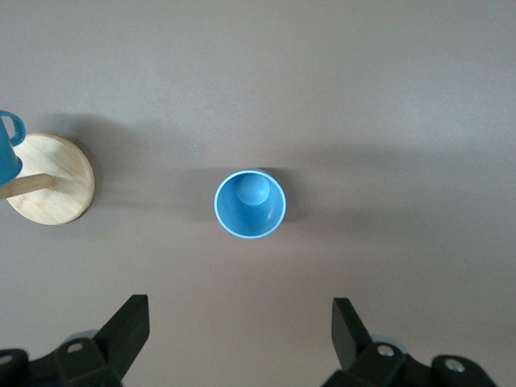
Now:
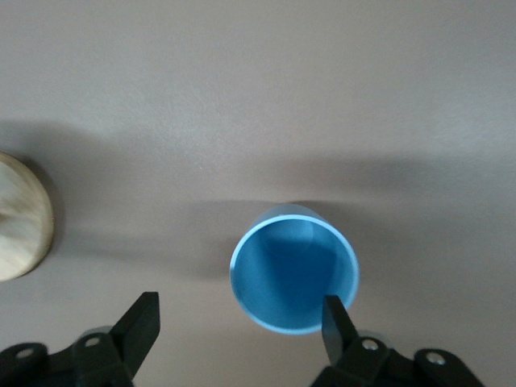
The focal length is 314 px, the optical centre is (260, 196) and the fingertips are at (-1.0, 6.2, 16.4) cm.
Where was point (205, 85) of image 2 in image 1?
[198, 90]
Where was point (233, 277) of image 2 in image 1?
[216, 208]
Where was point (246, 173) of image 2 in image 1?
[225, 150]
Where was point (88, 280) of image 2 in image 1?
[119, 223]
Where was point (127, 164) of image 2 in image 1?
[145, 143]
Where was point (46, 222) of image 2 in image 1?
[90, 183]
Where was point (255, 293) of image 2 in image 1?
[230, 218]
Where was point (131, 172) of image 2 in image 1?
[148, 148]
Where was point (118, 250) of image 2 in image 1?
[139, 202]
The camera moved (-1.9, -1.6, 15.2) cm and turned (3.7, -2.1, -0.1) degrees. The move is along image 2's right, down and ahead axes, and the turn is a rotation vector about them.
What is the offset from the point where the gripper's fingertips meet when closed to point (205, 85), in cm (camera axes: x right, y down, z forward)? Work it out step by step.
Match in image 1: (198, 90)
Lens distortion: small
Corrected for the turn = (198, 90) rotated by (-3.7, 2.1, 0.1) degrees = (211, 113)
Shift in y = 113 - 85 = 28 px
Pixels from centre = 113 - 196 = -83 px
Depth = (focal length × move down - pixels from centre × move ahead) / shift = (314 × (-1.6) - (-83) × 15.2) / 28 = (-502.4 - (-1261.6)) / 28 = 759.2 / 28 = 27.1 cm
Right of the camera = (x - centre x) × depth / focal length = (205 - 260) × 27.1 / 314 = -4.7 cm
Down from the camera = (y - centre y) × depth / focal length = (85 - 196) × 27.1 / 314 = -9.6 cm
From the fingertips = (right, down, depth) - fingertips = (-4.7, -9.6, 27.1) - (-1.0, 6.2, 16.4) = (-3.7, -15.8, 10.7) cm
Would the fingertips close on that exact spot? no
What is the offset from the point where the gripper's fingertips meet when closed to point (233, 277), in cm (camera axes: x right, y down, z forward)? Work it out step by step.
Match in image 1: (216, 208)
Lens distortion: small
Corrected for the turn = (216, 208) rotated by (-3.7, 2.1, 0.1) degrees = (227, 228)
Shift in y = 228 - 277 = -49 px
Pixels from centre = 228 - 196 = 32 px
Depth = (focal length × move down - pixels from centre × move ahead) / shift = (314 × (-1.6) - 32 × 15.2) / (-49) = (-502.4 - 486.4) / (-49) = -988.8 / (-49) = 20.2 cm
Right of the camera = (x - centre x) × depth / focal length = (233 - 260) × 20.2 / 314 = -1.7 cm
Down from the camera = (y - centre y) × depth / focal length = (277 - 196) × 20.2 / 314 = 5.2 cm
From the fingertips = (right, down, depth) - fingertips = (-1.7, 5.2, 20.2) - (-1.0, 6.2, 16.4) = (-0.7, -1.0, 3.8) cm
Would the fingertips close on that exact spot? no
